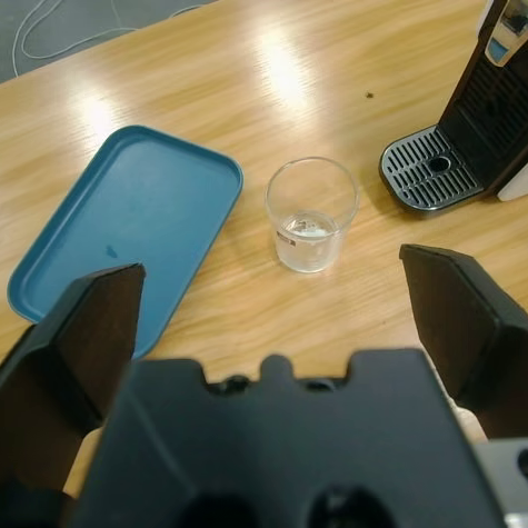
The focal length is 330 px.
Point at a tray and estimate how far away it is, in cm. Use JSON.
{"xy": [152, 200], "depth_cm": 35.6}
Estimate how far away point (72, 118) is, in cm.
40.0
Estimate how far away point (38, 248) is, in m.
0.341
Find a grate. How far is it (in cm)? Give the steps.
Position in the image: (424, 171)
Endpoints: (401, 139), (449, 206)
Apparent size = √((449 - 401)² + (206 - 139)²) = 82 px
Actual size ≈ 8.2 cm
Depth = focal length · actual size / apparent size = 330 · 8.2 / 82 = 33.0 cm
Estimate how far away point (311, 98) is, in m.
0.383
